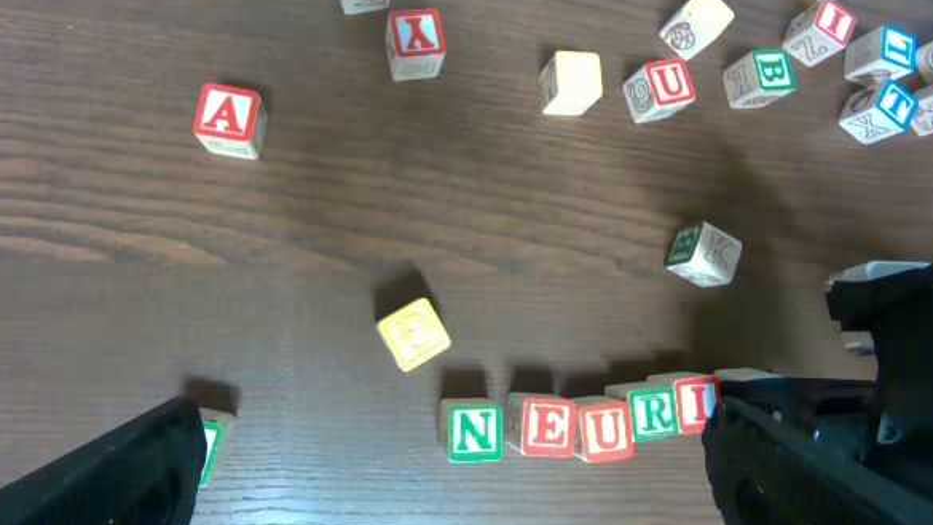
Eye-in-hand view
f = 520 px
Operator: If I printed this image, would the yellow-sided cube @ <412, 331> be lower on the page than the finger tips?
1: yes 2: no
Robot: 2: no
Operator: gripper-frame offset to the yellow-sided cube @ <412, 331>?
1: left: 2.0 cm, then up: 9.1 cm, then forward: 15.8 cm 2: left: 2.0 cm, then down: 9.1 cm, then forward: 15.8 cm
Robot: 2: left: 2.0 cm, then down: 9.1 cm, then forward: 15.8 cm
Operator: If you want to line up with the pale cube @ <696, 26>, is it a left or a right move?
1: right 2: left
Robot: 1: right
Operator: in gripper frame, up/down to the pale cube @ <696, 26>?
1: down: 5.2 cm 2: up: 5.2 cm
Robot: 2: up: 5.2 cm
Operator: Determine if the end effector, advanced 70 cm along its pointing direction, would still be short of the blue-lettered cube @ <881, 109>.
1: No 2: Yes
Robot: 1: No
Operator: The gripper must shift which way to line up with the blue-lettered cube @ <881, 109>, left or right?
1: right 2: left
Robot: 1: right
